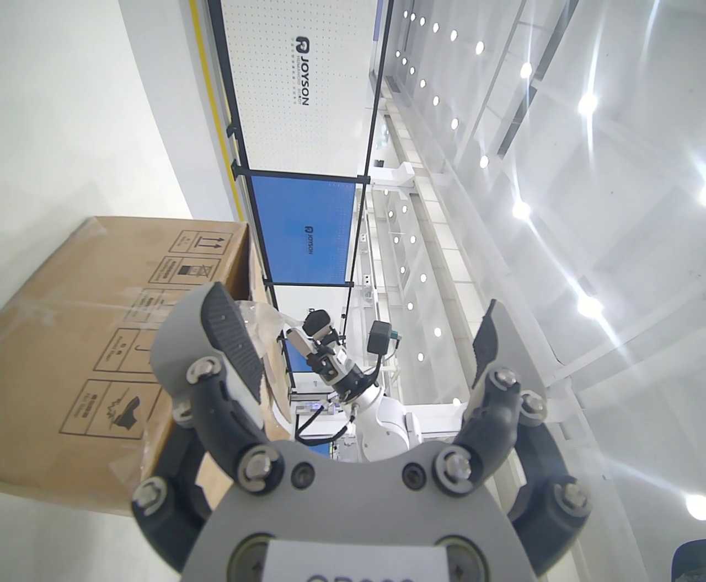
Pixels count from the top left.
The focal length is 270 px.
In the comparison between the spot at (x=611, y=92) and the spot at (x=257, y=44), the closer to the camera is the spot at (x=257, y=44).
Seen from the camera, the spot at (x=623, y=213) lies at a depth of 13 feet.
Along the camera's viewing axis, the spot at (x=599, y=356) is 14 feet out.
In terms of distance to the camera, between the spot at (x=150, y=254) and the spot at (x=621, y=310) the larger belongs to the spot at (x=621, y=310).
The picture puts the spot at (x=613, y=242) at a depth of 14 feet.
